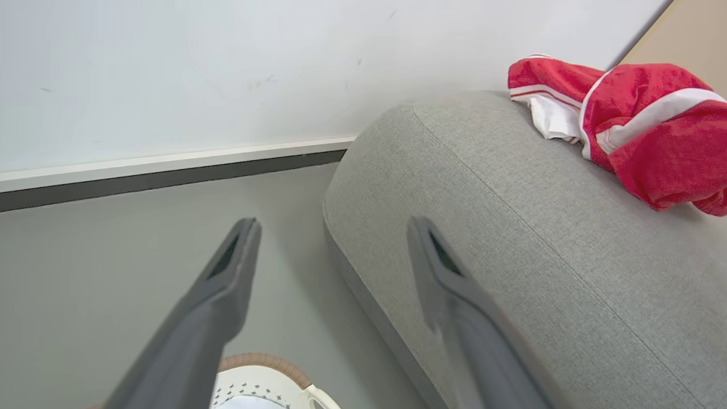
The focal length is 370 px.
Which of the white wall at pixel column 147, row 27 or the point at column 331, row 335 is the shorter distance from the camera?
the white wall at pixel column 147, row 27
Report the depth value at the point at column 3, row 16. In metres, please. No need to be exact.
0.32 metres from the camera.
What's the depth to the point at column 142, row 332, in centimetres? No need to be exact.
About 45 centimetres.
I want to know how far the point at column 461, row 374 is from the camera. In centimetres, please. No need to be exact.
7 centimetres, roughly.
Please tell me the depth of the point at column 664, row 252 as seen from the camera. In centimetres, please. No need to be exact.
Estimated at 39 centimetres.
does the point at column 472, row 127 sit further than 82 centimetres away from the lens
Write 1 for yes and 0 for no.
0
